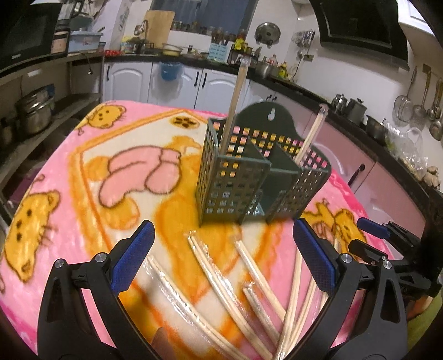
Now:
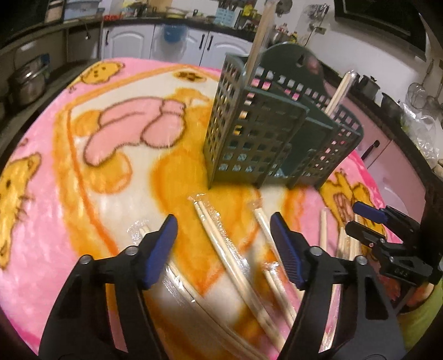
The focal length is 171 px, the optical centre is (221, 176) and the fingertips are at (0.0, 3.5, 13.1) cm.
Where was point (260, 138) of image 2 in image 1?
[235, 188]
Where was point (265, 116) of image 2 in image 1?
[236, 173]
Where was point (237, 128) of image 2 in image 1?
[216, 183]
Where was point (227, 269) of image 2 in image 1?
[213, 286]
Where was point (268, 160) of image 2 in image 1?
[244, 203]
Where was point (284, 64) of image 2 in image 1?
[257, 120]
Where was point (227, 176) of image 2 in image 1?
[213, 217]
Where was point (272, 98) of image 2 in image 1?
[240, 160]
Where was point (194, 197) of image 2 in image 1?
[188, 233]
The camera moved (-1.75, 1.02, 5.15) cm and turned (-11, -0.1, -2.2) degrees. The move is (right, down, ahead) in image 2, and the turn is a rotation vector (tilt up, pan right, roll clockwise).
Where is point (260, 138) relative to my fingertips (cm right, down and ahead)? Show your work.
In image 1: (235, 188)
Lens distortion: too large to triangulate
Depth by eye ≈ 14.3 cm
Right of the camera = (x − centre x) × depth / focal length = (260 − 221) × 14.3 / 171 = 3.3 cm
Down from the camera = (y − centre y) × depth / focal length = (138 − 176) × 14.3 / 171 = -3.2 cm
Offset = (right, down, depth) − fingertips = (3.3, -3.2, 14.3) − (0.0, 3.5, 13.1) = (3.3, -6.7, 1.2) cm
Between the fingers? no
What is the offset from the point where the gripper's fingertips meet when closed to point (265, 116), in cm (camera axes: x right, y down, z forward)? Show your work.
In image 1: (236, 173)
Lens distortion: too large to triangulate
Depth by eye ≈ 12.6 cm
Right of the camera ≈ 3.4 cm
Down from the camera ≈ -4.8 cm
Offset = (right, down, depth) − fingertips = (3.4, -4.8, 12.6) − (0.0, 3.5, 13.1) = (3.4, -8.3, -0.5) cm
Between the fingers? no
